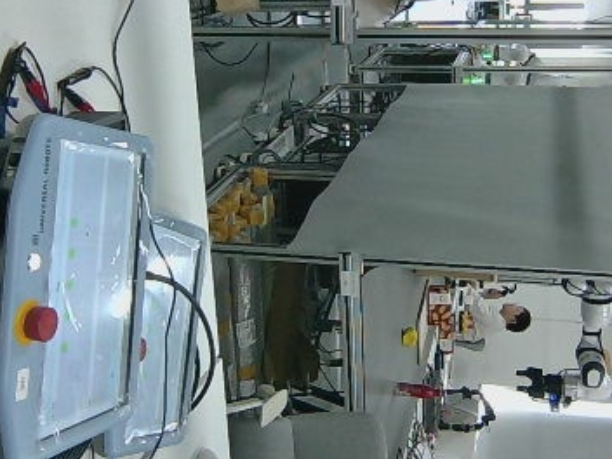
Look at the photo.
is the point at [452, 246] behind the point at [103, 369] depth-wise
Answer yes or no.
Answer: yes
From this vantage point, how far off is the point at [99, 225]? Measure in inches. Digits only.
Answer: 31.2
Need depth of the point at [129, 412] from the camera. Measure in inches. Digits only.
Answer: 35.2
